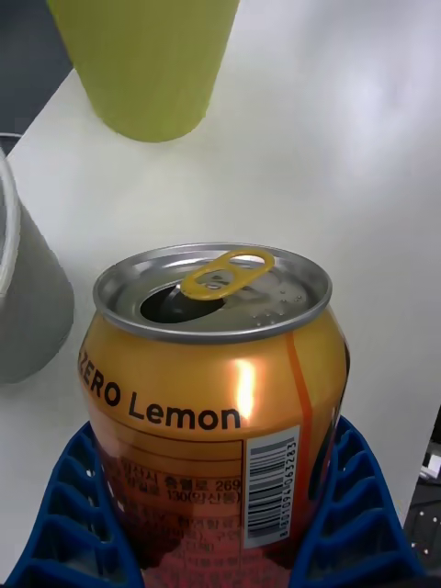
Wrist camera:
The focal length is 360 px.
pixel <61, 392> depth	0.385 metres.
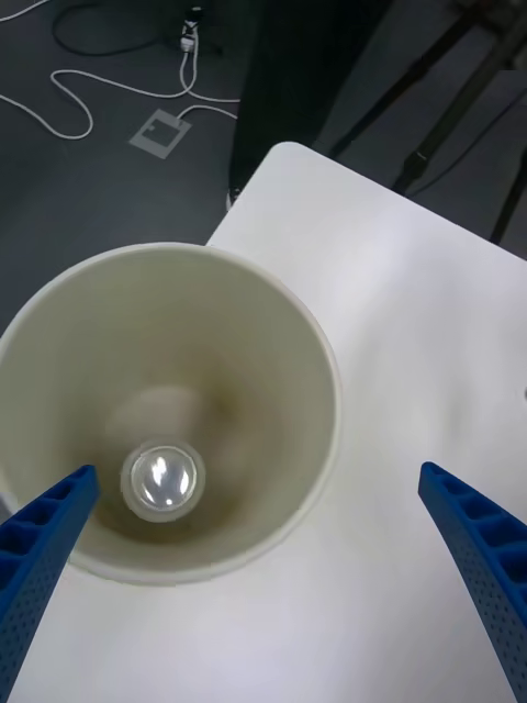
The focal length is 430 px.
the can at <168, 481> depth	0.400 metres.
